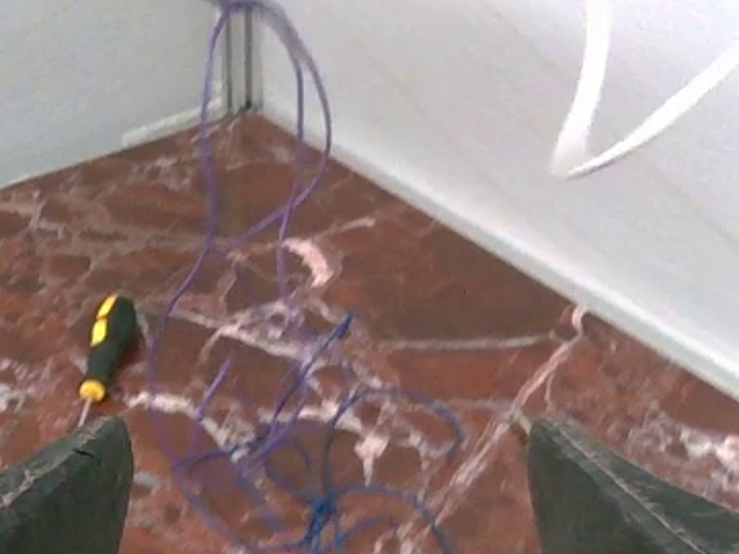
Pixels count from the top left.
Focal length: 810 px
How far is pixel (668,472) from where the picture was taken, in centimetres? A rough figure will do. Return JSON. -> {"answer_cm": 48}
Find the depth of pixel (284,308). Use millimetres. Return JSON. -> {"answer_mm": 570}
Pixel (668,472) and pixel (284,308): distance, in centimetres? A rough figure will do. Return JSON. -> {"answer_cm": 27}
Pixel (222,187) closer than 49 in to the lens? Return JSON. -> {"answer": true}
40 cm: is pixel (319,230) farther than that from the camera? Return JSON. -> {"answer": true}
